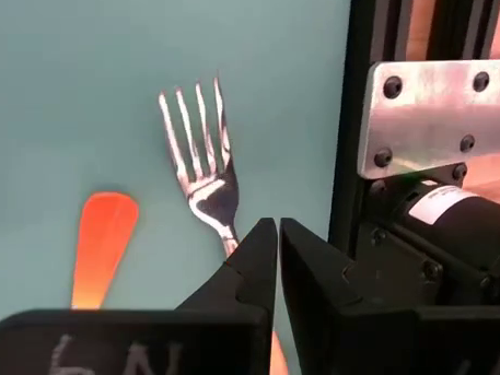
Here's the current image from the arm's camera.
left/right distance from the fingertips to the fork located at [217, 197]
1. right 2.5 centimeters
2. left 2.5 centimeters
2.
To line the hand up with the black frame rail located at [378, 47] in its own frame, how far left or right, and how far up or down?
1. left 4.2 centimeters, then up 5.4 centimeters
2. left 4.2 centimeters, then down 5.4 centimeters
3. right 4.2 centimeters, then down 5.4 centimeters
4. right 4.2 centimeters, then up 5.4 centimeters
4.
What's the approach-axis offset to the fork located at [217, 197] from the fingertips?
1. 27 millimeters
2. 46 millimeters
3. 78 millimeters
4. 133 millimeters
2.
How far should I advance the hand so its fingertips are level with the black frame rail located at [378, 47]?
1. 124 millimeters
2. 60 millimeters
2.
